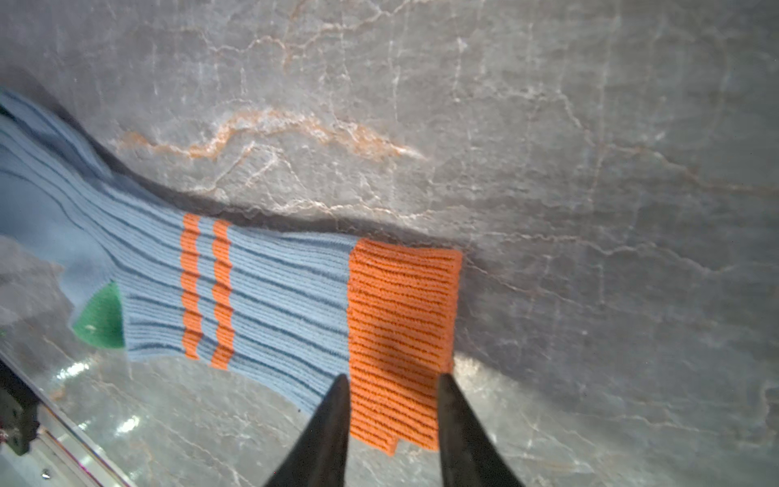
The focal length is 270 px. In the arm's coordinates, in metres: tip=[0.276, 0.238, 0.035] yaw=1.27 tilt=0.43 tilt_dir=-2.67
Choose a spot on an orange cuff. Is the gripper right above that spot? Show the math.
Orange cuff: at (400, 303)
Going straight down, the gripper lands at: (401, 372)
Error right in the image ≈ -0.001 m
Error up in the image ≈ 0.026 m
Image right, in the arm's axes = (cos(yaw), sin(yaw)) = (cos(1.27), sin(1.27)) = (0.296, 0.955)
Image up, in the arm's axes = (-sin(yaw), cos(yaw)) = (-0.955, 0.296)
Move = error right × image right + error up × image up = -0.001 × (0.296, 0.955) + 0.026 × (-0.955, 0.296) = (-0.025, 0.007) m
Target = tip + move = (0.276, 0.238) + (-0.025, 0.007) = (0.251, 0.245) m
Length of the move = √((-0.025)² + 0.007²) = 0.026 m
Lined up (within 0.02 m)? 0.026 ≥ 0.02, so no
